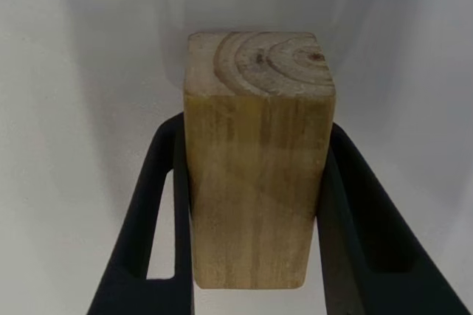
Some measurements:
Prompt: Would the pale arched block located at (259, 173) make it through a 5 centimetres-wide passage?
A) Yes
B) No
Response: A) Yes

Prompt: What does the pale arched block located at (259, 173) measure lengthwise?
A) 3.9 centimetres
B) 6.3 centimetres
C) 10.0 centimetres
D) 2.4 centimetres
Response: B) 6.3 centimetres

